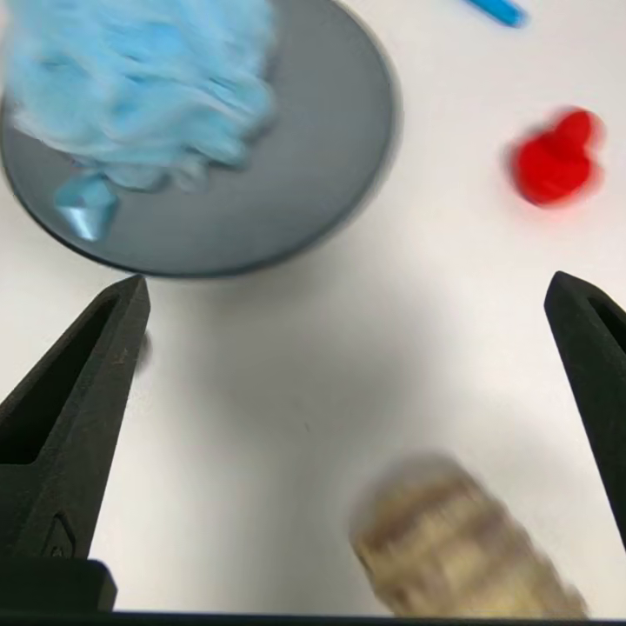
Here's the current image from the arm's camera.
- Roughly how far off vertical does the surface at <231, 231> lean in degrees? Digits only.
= 77
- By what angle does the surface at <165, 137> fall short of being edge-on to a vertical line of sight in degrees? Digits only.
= 1
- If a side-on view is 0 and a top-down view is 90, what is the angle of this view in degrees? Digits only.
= 64
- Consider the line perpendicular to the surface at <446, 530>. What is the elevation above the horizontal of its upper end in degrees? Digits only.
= 80
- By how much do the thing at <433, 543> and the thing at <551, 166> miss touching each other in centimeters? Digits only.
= 16.8
